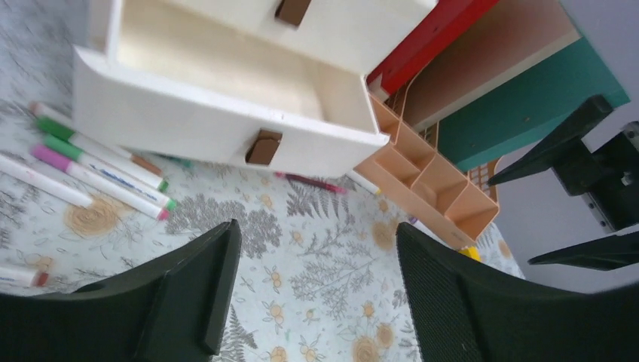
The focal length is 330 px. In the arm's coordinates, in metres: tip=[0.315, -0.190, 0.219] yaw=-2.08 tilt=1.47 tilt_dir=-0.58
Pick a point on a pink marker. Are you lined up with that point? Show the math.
Pink marker: pixel (43, 152)
Spot straight below the gripper: (189, 308)
Gap right in the image ≈ -0.154 m
Gap up in the image ≈ 0.111 m
Image right, in the arm's axes = (cos(yaw), sin(yaw)) = (cos(-2.08), sin(-2.08)) = (-0.487, -0.873)
Image up, in the arm's axes = (-sin(yaw), cos(yaw)) = (0.873, -0.487)
Move = gap right × image right + gap up × image up = -0.154 × (-0.487, -0.873) + 0.111 × (0.873, -0.487) = (0.172, 0.080) m
New position = tip + move = (0.315, -0.190) + (0.172, 0.080) = (0.487, -0.110) m
Length of the move = √(0.172² + 0.080²) = 0.190 m
Lined up (within 0.02 m)? 0.190 ≥ 0.02, so no
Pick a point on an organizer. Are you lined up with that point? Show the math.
Organizer: pixel (200, 75)
Spot straight below the gripper: (189, 308)
Gap right in the image ≈ -0.057 m (measured in the arm's xy plane; from this camera angle, the point appears right of the landing spot)
Gap up in the image ≈ 0.200 m
Image right, in the arm's axes = (cos(yaw), sin(yaw)) = (cos(-2.08), sin(-2.08)) = (-0.487, -0.873)
Image up, in the arm's axes = (-sin(yaw), cos(yaw)) = (0.873, -0.487)
Move = gap right × image right + gap up × image up = -0.057 × (-0.487, -0.873) + 0.200 × (0.873, -0.487) = (0.202, -0.048) m
New position = tip + move = (0.315, -0.190) + (0.202, -0.048) = (0.517, -0.238) m
Length of the move = √(0.202² + (-0.048)²) = 0.208 m
Lined up (within 0.02 m)? 0.208 ≥ 0.02, so no
